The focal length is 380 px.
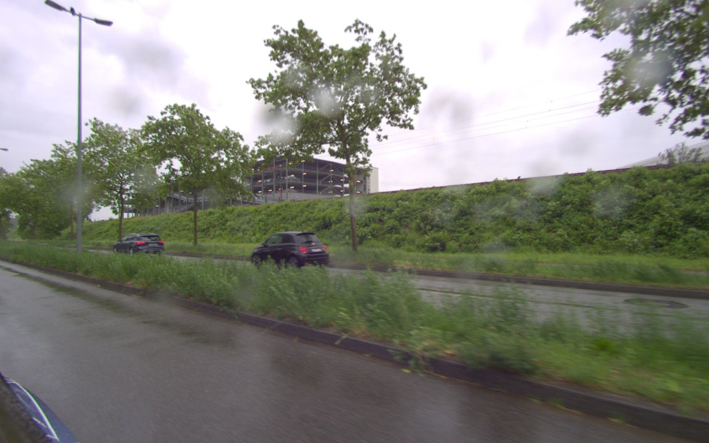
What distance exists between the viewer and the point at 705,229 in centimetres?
1992

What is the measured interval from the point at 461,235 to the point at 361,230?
8445mm

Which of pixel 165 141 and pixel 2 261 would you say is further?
pixel 165 141

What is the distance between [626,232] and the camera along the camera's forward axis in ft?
68.1

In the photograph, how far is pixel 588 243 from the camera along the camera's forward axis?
22.1 meters

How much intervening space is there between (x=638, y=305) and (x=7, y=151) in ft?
175

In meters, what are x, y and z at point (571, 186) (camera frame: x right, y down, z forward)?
(15.37, -2.44, 27.55)

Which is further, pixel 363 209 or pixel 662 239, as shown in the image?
pixel 363 209

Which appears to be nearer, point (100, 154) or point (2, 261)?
point (2, 261)

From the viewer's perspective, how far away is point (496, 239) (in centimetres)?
2437

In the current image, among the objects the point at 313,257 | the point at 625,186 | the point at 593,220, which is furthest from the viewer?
the point at 625,186

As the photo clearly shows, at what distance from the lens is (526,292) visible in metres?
11.2

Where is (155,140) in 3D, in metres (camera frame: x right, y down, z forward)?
(-13.70, -5.41, 25.86)

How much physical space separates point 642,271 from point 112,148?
40.4 meters

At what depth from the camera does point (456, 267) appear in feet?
41.7

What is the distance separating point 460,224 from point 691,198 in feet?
43.1

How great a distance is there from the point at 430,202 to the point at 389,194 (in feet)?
23.1

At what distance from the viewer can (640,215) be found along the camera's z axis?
2267 cm

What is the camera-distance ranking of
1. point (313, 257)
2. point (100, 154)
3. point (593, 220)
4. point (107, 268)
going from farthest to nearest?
point (100, 154)
point (593, 220)
point (313, 257)
point (107, 268)

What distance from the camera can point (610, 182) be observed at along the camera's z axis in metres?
25.5

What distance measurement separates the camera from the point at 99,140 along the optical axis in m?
33.7

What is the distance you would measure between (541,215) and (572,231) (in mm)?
3560

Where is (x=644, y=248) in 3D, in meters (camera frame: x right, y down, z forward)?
(14.76, 1.33, 19.84)
